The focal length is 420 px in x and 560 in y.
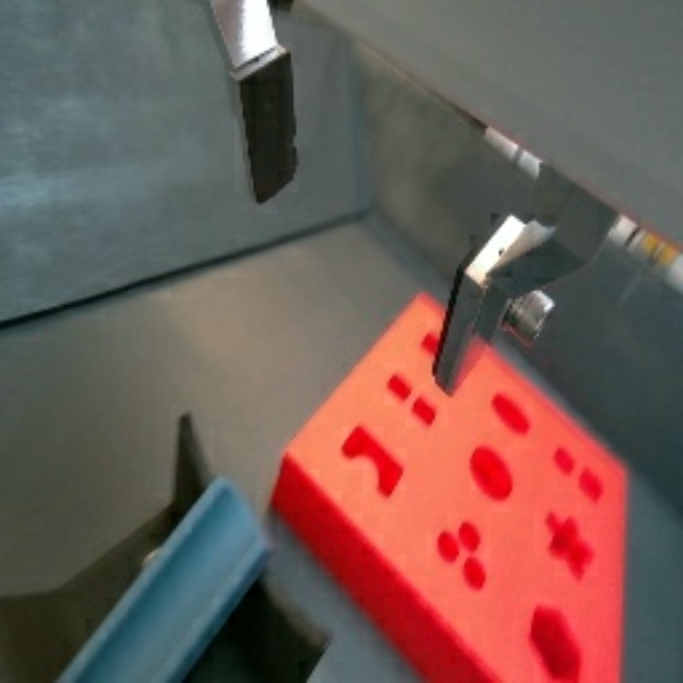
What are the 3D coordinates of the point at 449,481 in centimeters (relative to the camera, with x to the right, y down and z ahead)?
(8.5, 7.7, 30.5)

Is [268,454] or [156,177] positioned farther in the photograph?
[156,177]

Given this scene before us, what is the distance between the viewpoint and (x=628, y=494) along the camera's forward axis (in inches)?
17.57

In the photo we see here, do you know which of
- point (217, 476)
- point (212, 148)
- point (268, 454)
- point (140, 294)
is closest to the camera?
point (217, 476)

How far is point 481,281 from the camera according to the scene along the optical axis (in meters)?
0.108

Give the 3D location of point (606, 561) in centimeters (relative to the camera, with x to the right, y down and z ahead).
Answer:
(20.6, 12.5, 31.1)

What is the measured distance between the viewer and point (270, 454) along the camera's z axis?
0.329 meters

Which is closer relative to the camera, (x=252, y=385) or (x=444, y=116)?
(x=252, y=385)

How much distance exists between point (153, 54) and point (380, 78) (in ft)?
1.025

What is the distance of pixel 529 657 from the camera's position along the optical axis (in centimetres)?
24.6

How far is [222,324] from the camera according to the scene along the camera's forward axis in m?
0.393

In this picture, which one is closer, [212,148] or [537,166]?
[212,148]

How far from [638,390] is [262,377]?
410mm

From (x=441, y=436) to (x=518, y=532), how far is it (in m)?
0.074

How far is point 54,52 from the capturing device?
0.344 m

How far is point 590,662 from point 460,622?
0.091m

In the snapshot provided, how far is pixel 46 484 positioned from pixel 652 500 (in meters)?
0.569

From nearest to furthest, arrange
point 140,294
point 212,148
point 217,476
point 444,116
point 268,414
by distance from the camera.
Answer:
point 217,476
point 268,414
point 140,294
point 212,148
point 444,116

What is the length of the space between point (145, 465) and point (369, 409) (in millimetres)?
165

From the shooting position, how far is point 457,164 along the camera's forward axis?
0.542 m

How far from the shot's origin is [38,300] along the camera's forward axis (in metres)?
0.325

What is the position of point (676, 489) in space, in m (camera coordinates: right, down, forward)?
(0.370, 0.120, 0.446)

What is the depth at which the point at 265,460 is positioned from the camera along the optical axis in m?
0.325
